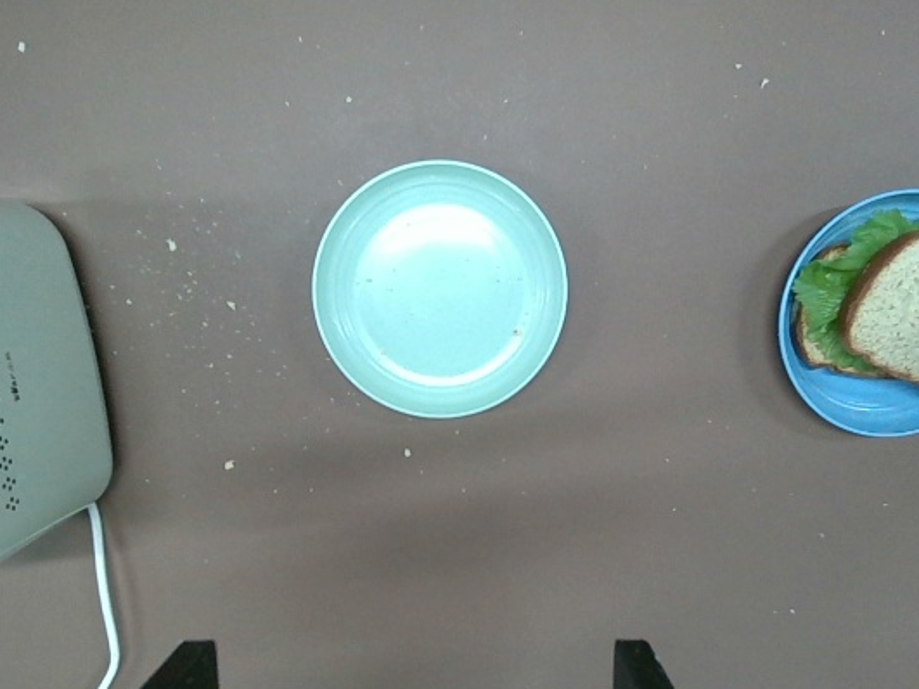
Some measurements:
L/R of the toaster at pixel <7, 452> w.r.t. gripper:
left
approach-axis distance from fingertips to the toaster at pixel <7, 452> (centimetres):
25
